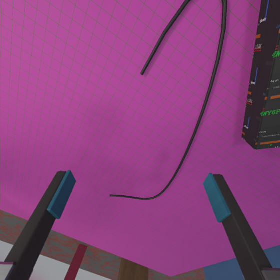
I'd like to know how much farther pixel [149, 158] is than pixel [245, 123] from where the camera is. (Unit: m) Digits only.
Answer:
0.051
I'd like to know how much farther pixel [155, 223] is than pixel [244, 197] from where the camera is. (Unit: m) Digits only.
Answer:
0.078
I'd like to know how much farther pixel [27, 100] is than pixel [218, 93] from where the camera is. (Unit: m) Digits only.
Answer:
0.035
is pixel [277, 126] closer than 0.3 m to the camera
Return a boolean.
Answer:
true
distance pixel [27, 100] and pixel [218, 93]
(Unit: m) Digits only.
Answer:
0.252
Estimate, in the real 3D scene, the distance from pixel [277, 126] to pixel [244, 197]. (Unit: m) Digits only.
Answer:
0.155
